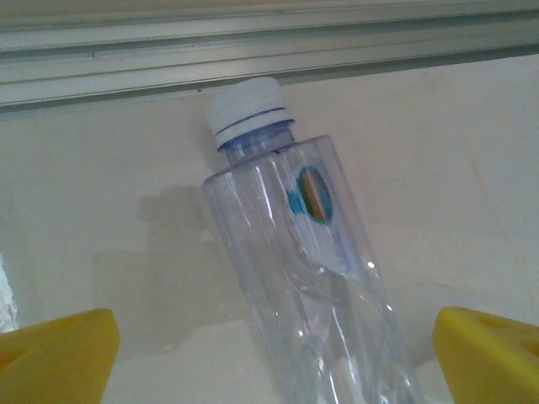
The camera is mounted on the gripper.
Question: How far forward until the jaws are level with the metal wall rail located at (253, 59)? Use centimetres. A rough figure will do. Tell me briefly.
Answer: Still 12 centimeters.

Question: Tell me whether the metal wall rail located at (253, 59) is left or right of the end effector. Tell me briefly.
Answer: Left, no doubt.

